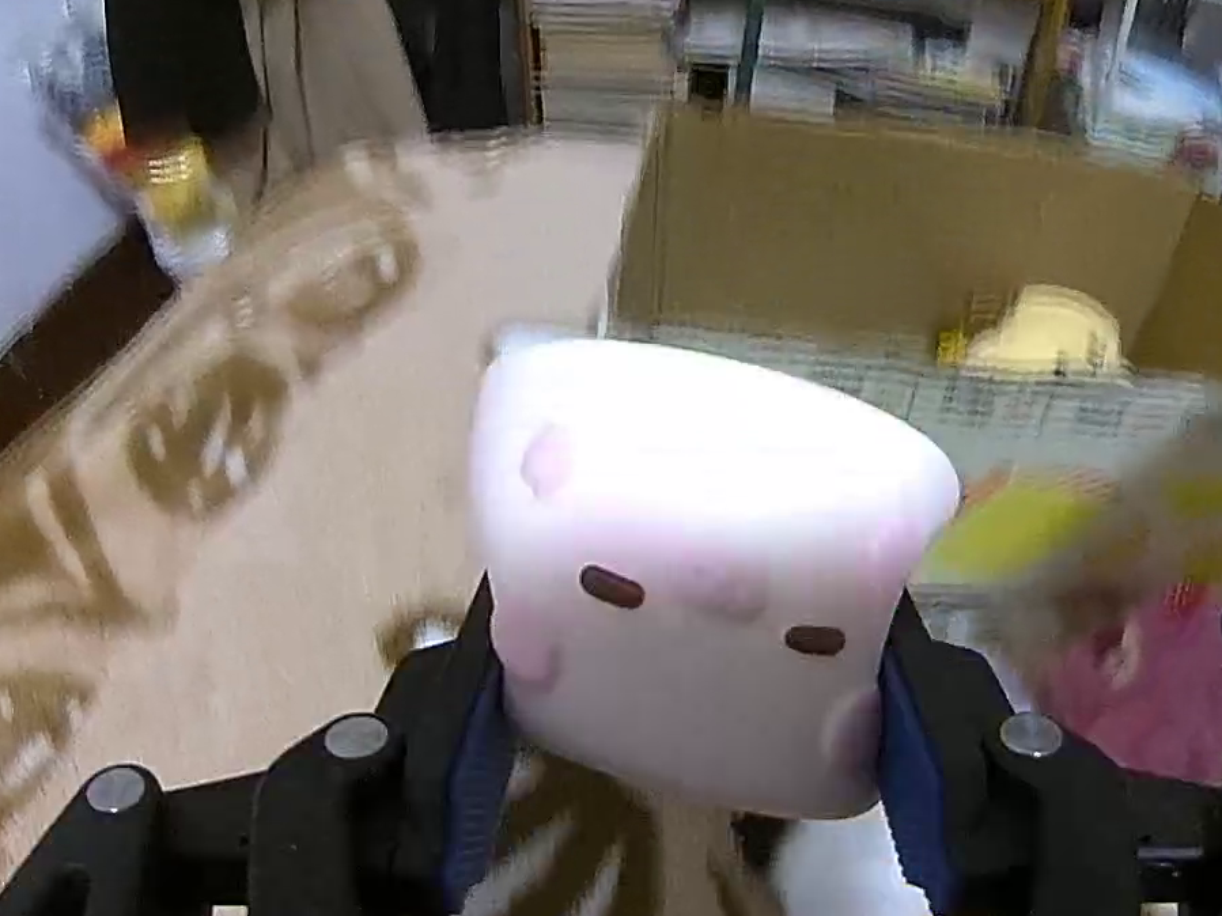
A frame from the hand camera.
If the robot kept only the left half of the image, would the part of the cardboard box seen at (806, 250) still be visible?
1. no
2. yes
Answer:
1
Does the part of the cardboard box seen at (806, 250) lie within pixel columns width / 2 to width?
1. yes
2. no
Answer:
1
